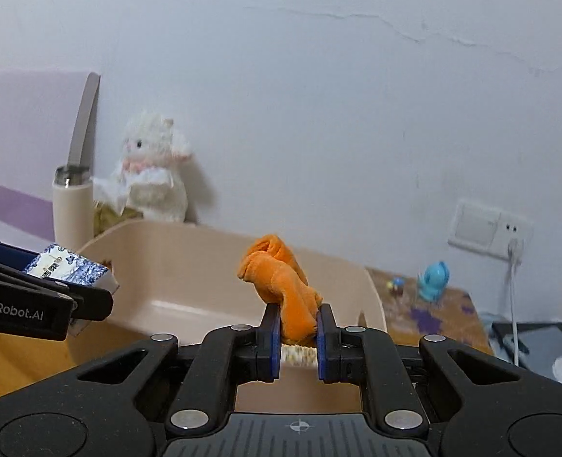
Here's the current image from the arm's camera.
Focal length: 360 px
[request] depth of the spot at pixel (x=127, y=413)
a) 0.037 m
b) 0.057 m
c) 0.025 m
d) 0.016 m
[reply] b) 0.057 m
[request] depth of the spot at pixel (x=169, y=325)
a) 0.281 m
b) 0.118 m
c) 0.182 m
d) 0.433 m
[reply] d) 0.433 m
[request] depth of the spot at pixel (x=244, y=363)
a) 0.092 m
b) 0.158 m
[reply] a) 0.092 m
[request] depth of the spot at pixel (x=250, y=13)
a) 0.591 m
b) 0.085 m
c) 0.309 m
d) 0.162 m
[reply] a) 0.591 m
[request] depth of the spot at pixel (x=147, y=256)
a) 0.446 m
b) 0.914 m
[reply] a) 0.446 m
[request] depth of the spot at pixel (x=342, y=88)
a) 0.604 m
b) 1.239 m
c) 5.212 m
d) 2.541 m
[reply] a) 0.604 m
